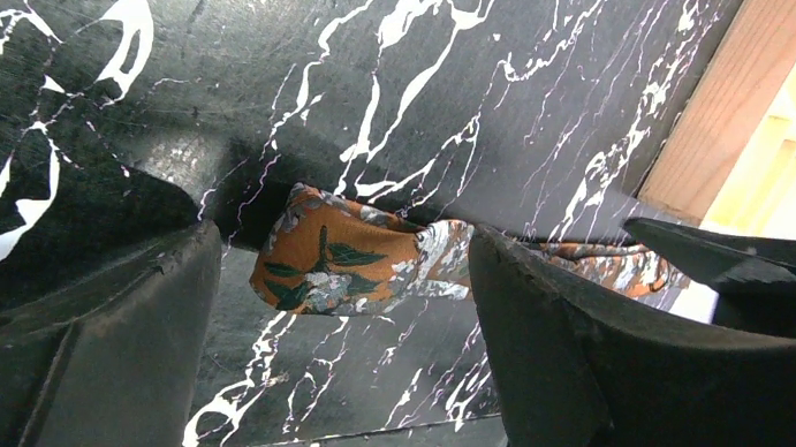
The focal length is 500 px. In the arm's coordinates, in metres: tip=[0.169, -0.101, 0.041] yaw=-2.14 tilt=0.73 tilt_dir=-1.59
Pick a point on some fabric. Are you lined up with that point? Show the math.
Fabric: at (350, 259)
Spot straight below the gripper: (339, 231)
Offset right in the picture ≈ 0.000 m
Offset up in the picture ≈ -0.008 m
Picture right, in the arm's axes = (cos(yaw), sin(yaw)) = (cos(-2.14), sin(-2.14)) = (-0.539, -0.842)
Picture up, in the arm's axes = (-sin(yaw), cos(yaw)) = (0.842, -0.539)
Move = offset right · picture right + offset up · picture up = 0.000 · (-0.539, -0.842) + (-0.008) · (0.842, -0.539) = (-0.007, 0.004) m
New position = tip + move = (0.169, -0.101) + (-0.007, 0.004) = (0.162, -0.097) m
Length of the move = √((-0.007)² + 0.004²) = 0.008 m
Lined up (within 0.02 m)? 0.008 < 0.02, so yes
